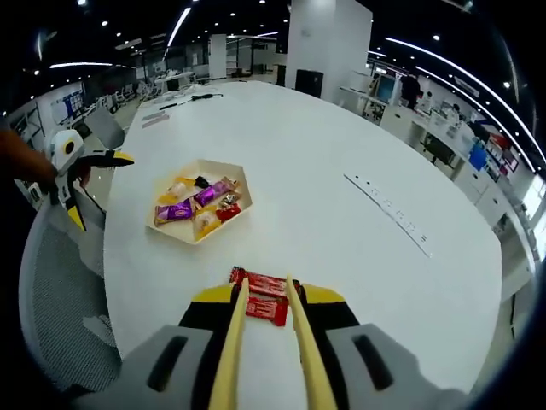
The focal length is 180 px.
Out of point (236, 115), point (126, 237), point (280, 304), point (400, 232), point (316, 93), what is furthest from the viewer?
point (316, 93)

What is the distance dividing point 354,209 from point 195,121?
668mm

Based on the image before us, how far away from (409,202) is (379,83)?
7.382 feet

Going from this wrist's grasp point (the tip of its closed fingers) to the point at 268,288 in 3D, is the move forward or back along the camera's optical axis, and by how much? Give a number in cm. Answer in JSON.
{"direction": "forward", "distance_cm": 9.3}

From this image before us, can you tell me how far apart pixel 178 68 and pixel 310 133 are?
6481 millimetres

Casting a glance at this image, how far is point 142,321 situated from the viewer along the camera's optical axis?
170 mm

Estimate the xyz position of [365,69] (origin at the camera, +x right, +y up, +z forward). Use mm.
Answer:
(1735, 2503, 2215)

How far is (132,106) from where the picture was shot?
3.94 meters

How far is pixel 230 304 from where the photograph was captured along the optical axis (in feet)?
0.26

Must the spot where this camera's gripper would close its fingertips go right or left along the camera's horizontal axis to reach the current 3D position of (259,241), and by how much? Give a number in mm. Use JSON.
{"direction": "left", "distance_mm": 29}

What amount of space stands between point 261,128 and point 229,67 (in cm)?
659.3

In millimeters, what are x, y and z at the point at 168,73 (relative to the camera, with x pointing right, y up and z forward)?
(-3164, 4121, 3749)

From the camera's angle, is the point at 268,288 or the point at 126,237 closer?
the point at 268,288

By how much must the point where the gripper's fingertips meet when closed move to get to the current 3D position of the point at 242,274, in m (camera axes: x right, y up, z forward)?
(-0.050, -0.039, 0.109)

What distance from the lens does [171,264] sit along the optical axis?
24.3cm

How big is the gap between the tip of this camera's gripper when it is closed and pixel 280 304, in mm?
107

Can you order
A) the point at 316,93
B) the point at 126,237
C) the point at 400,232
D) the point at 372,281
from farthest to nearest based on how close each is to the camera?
the point at 316,93 → the point at 400,232 → the point at 126,237 → the point at 372,281

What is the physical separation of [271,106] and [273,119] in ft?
0.68

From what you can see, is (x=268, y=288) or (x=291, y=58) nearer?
(x=268, y=288)

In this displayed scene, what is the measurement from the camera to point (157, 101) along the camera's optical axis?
3.290 feet

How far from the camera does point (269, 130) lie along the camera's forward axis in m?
0.58

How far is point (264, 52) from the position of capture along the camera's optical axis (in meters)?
4.58

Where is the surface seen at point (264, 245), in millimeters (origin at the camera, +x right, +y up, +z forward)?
(-9, -62, 281)

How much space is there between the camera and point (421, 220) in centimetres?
33.5

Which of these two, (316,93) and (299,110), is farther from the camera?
(316,93)

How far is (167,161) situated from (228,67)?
6.75 metres

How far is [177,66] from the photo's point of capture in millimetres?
4021
